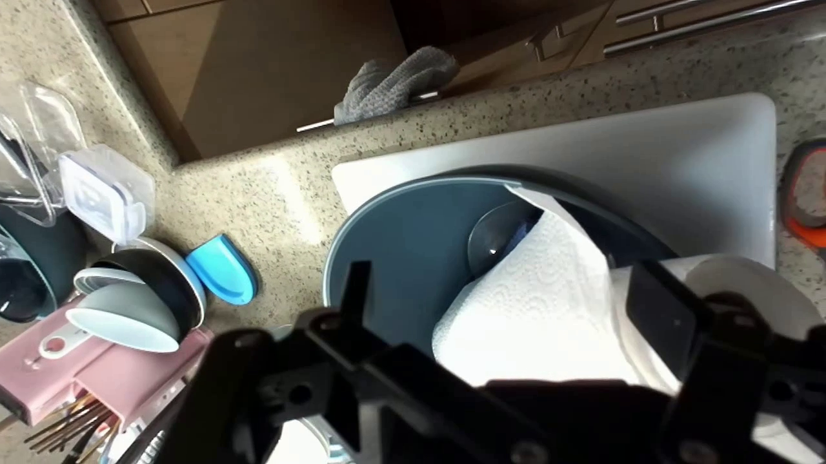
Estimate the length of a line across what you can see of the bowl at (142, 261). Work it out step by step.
Actual size: about 14.9 cm
Opposite edges: (117, 252), (198, 322)
Size in pixels = sqrt((198 - 117)^2 + (322 - 252)^2) = 107 px
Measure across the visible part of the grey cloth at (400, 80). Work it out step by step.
Actual size: about 13.9 cm
Opposite edges: (345, 95), (458, 66)
Size in pixels = sqrt((458 - 345)^2 + (95 - 66)^2) = 117 px
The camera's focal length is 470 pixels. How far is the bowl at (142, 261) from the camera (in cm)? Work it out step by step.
Distance = focal length * actual size / size in pixels = 470 * 14.9 / 107 = 65.4 cm
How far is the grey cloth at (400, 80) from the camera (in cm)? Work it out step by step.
Distance = focal length * actual size / size in pixels = 470 * 13.9 / 117 = 55.8 cm
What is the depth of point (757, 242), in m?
0.339
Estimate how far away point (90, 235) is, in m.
0.799
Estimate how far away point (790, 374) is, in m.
0.111
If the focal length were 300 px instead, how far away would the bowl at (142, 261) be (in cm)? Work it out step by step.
Distance = focal length * actual size / size in pixels = 300 * 14.9 / 107 = 41.8 cm
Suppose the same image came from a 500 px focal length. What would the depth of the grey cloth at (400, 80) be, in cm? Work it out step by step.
Distance = focal length * actual size / size in pixels = 500 * 13.9 / 117 = 59.4 cm
